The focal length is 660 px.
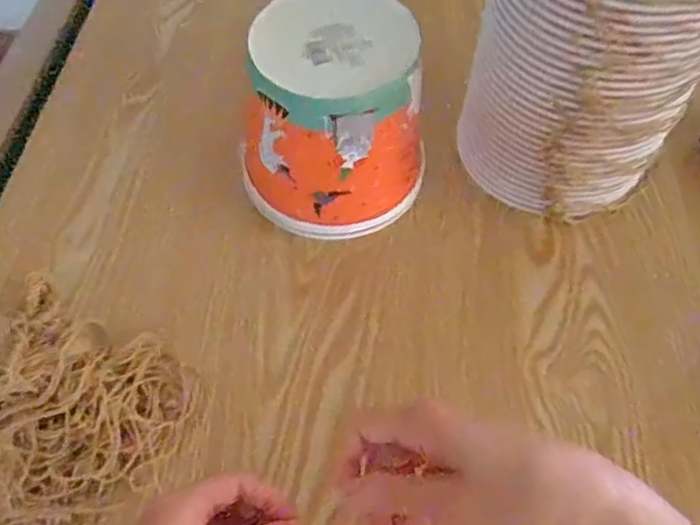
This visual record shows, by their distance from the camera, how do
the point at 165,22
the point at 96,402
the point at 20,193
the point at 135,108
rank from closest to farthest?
the point at 96,402
the point at 20,193
the point at 135,108
the point at 165,22

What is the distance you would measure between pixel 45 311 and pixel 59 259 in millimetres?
65

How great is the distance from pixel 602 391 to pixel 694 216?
20.2 cm

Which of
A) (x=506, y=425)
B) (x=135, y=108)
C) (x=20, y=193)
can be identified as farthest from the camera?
(x=135, y=108)

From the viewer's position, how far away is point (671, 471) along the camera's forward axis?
1.563 feet

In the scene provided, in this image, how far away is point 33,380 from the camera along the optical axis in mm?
431

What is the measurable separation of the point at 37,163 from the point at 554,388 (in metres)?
0.476

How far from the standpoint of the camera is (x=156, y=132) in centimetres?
61.5

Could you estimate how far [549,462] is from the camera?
1.532 ft

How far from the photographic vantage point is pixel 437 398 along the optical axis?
1.621 feet

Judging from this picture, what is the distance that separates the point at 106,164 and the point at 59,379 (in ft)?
0.751

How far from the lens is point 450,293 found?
0.536 m

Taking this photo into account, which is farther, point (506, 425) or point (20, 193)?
point (20, 193)

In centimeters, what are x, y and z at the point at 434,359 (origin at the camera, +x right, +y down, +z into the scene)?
(6.2, 7.3, 50.8)

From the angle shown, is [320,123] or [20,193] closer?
[320,123]

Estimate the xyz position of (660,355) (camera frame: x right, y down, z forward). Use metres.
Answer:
(0.228, 0.067, 0.512)

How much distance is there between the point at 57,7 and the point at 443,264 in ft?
1.933

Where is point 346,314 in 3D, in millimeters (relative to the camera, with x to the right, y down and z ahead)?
(-5, 40, 522)

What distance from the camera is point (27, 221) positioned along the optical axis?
54.5 centimetres

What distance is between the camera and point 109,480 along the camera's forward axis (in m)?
0.435

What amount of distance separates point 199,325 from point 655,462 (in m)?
0.340

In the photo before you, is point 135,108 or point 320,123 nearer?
point 320,123

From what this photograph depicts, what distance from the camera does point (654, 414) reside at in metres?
0.494
